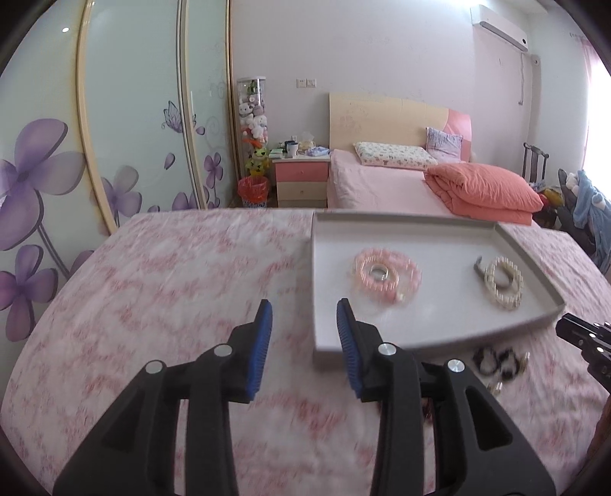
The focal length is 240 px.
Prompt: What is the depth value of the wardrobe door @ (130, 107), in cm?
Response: Somewhere near 66.4 cm.

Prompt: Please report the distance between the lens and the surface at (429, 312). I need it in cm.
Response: Roughly 21.1 cm from the viewpoint.

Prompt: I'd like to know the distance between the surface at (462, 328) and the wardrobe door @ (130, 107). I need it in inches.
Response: Looks like 49.2 in.

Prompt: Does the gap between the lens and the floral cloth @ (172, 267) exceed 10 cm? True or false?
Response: True.

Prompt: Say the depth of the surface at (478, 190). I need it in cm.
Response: About 92.9 cm from the camera.

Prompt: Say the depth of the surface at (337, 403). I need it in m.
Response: It's roughly 0.146 m from the lens.

